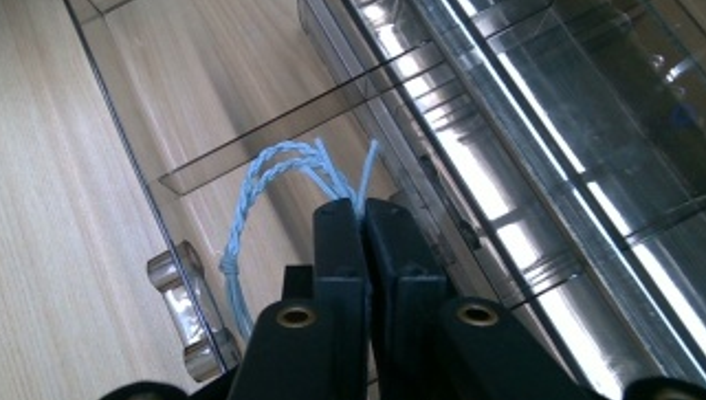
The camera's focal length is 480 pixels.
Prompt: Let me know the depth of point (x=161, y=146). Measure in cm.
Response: Point (x=161, y=146) sits about 21.8cm away.

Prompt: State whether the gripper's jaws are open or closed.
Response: The gripper's jaws are closed or nearly closed.

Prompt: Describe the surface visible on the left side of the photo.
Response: A light wood-grain surface

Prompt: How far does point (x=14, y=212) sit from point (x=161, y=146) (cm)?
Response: I get 7.4cm.

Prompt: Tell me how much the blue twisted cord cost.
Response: Can't tell from the photo

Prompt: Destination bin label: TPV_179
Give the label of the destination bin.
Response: TPV_179

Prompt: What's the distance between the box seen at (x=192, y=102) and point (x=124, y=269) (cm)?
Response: Around 8.4cm, point to point.

